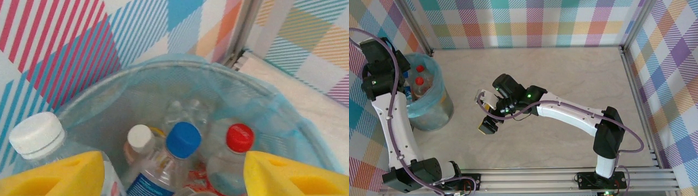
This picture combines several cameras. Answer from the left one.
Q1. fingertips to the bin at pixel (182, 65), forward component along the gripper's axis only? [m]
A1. 0.164 m

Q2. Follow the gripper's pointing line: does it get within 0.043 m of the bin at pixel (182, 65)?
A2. yes

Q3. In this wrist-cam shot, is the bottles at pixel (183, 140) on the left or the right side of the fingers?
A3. right

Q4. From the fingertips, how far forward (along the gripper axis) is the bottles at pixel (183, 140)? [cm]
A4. 10.2 cm

